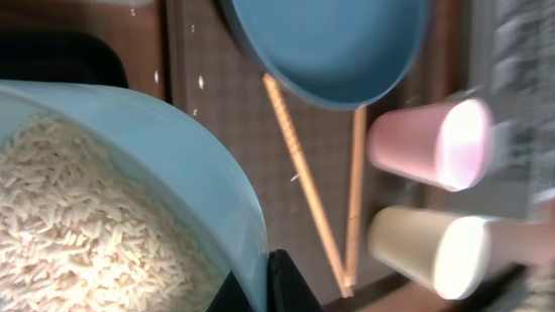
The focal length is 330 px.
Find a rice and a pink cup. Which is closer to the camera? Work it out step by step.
Rice: pixel (84, 261), depth ≈ 13.2 cm
Pink cup: pixel (430, 139), depth ≈ 26.8 cm
Depths: 13.2 < 26.8
Answer: rice
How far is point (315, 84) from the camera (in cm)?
27.7
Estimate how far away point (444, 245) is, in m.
0.283
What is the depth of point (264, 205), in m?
0.275
